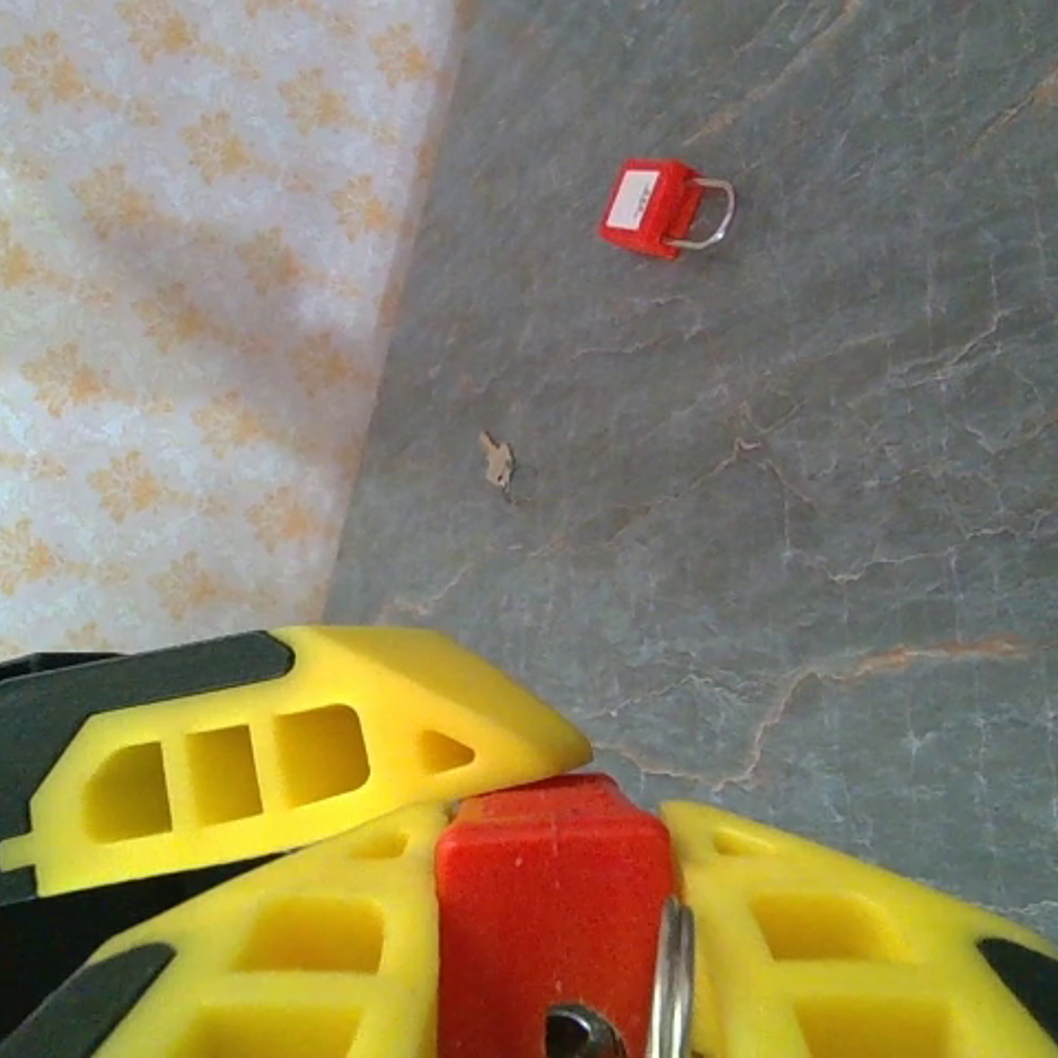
the red padlock at 655,199 span across: 3.9 centimetres
